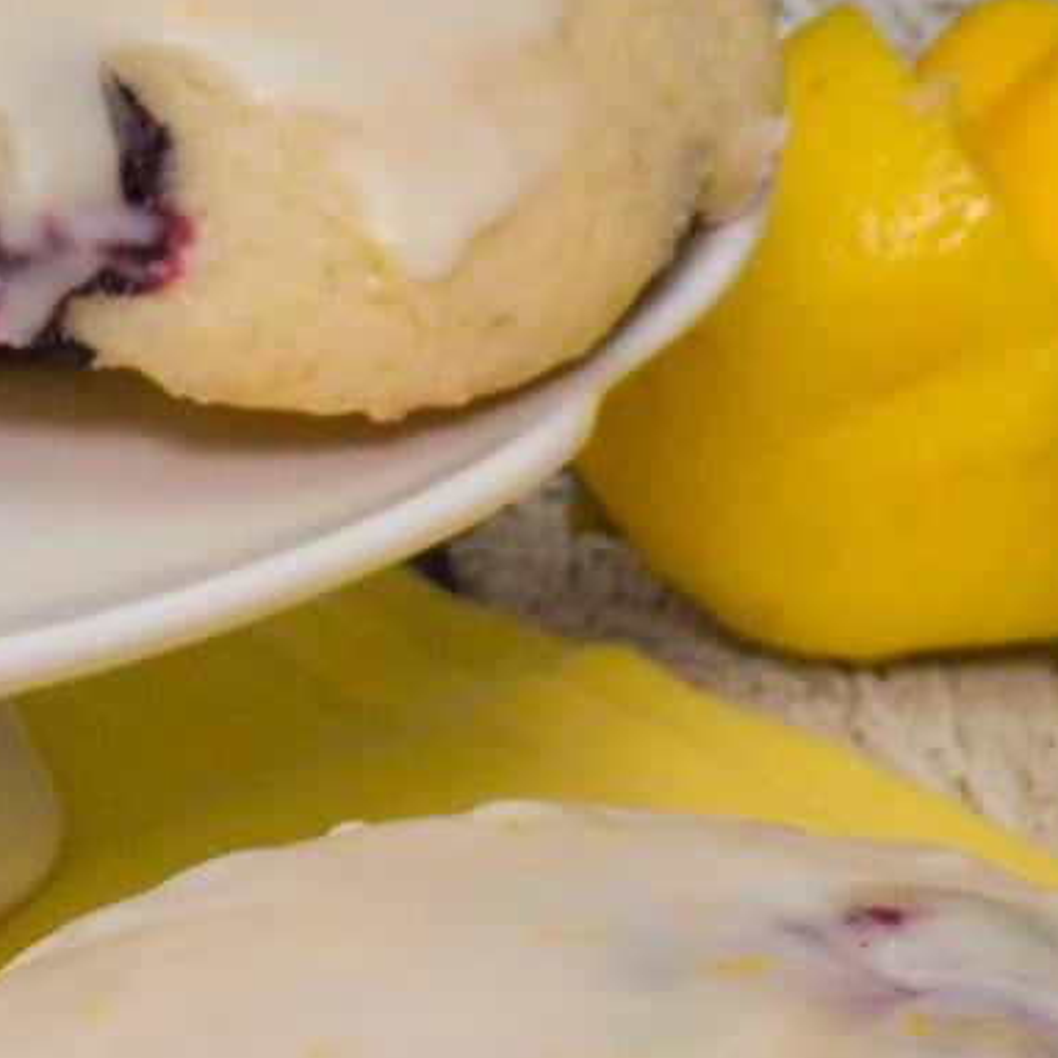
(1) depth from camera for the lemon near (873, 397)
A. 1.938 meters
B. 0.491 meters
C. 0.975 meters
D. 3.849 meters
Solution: B
